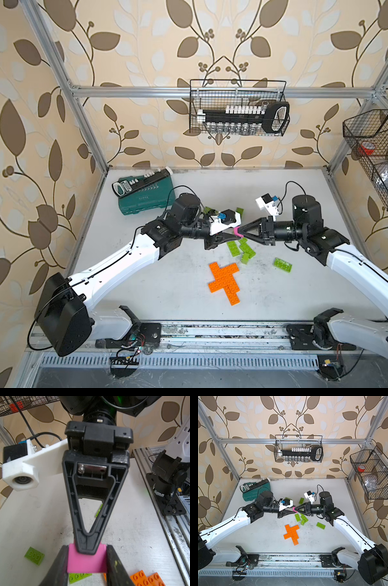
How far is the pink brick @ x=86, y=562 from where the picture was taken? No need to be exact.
8 centimeters
